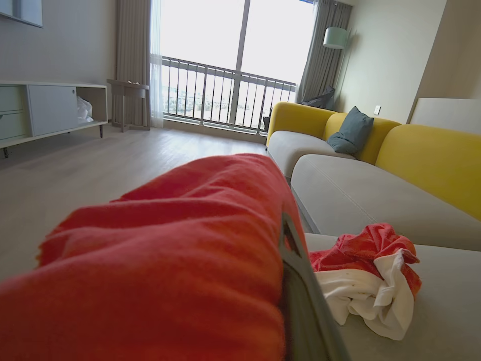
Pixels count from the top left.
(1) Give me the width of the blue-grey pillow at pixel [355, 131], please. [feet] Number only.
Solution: 1.1
